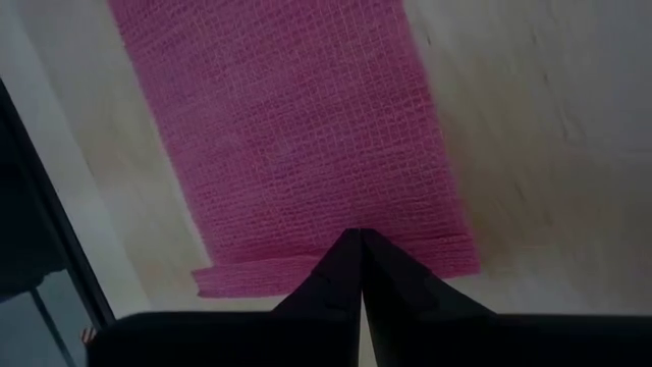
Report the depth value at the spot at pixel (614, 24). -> 7.3 centimetres
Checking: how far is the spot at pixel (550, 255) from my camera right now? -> 8.9 centimetres
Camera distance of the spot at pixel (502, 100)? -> 8.4 centimetres
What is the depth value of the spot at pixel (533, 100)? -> 8.2 centimetres
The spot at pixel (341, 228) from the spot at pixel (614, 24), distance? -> 8.5 centimetres
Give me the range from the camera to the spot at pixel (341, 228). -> 10.9 centimetres
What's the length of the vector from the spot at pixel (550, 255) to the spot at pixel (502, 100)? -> 4.4 centimetres
